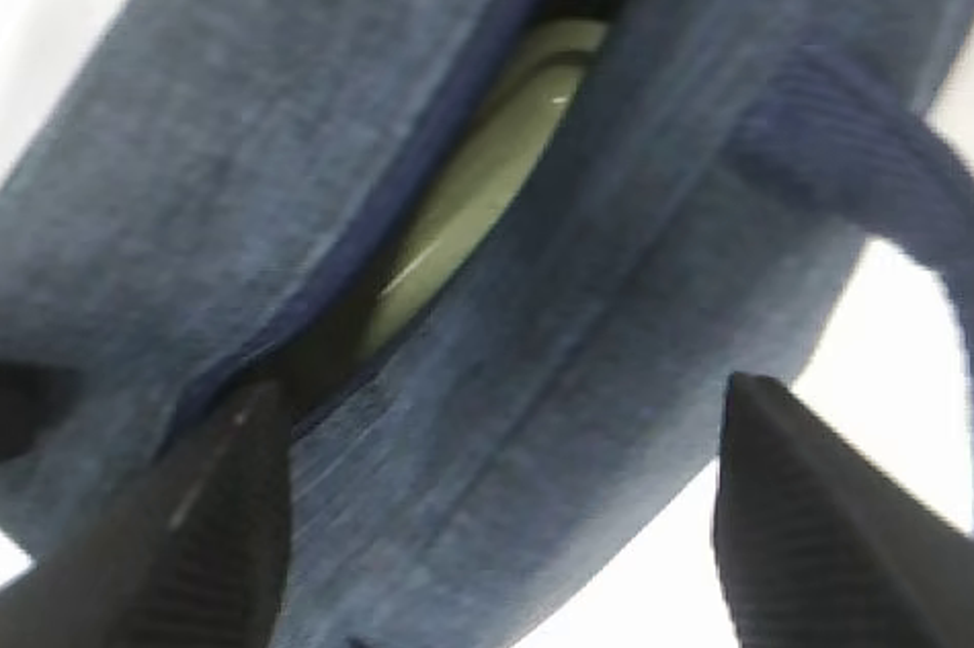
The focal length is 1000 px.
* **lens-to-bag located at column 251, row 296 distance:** 6.5 in
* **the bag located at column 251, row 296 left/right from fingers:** 1.6 in left
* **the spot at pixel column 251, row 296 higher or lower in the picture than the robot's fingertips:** higher
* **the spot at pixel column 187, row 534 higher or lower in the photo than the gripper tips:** lower
